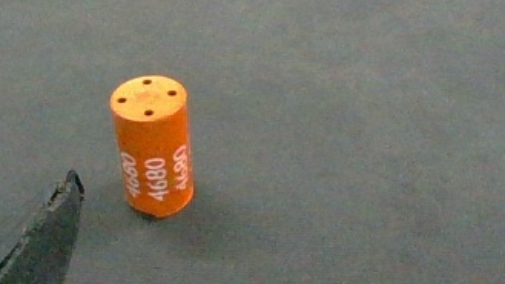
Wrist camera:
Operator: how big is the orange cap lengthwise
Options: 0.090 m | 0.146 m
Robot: 0.090 m
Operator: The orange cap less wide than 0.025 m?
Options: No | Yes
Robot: No
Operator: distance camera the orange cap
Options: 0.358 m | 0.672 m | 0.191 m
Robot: 0.358 m
